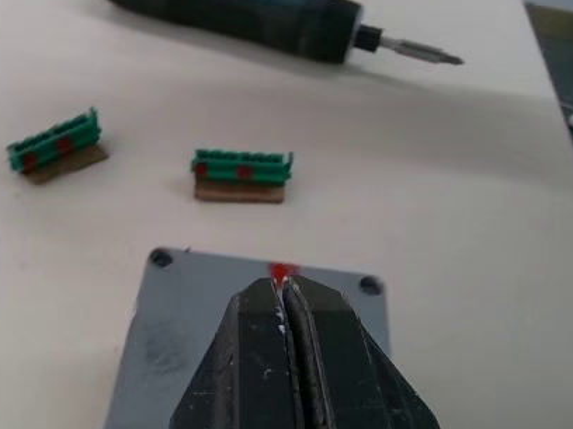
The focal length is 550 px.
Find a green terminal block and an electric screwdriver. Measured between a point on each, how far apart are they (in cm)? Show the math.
Green terminal block: at (44, 147), depth: about 24.9 cm
Electric screwdriver: at (312, 24), depth: about 30.3 cm
Gap in the image plane: about 15.2 cm
Depth gap = 30.3 - 24.9 = 5.4 cm
Total distance = sqrt(gap in the image plane^2 + depth gap^2) = sqrt(15.2^2 + 5.4^2) = 16.1 cm
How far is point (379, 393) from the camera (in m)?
0.064
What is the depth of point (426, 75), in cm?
33.2
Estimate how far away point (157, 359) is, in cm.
14.7
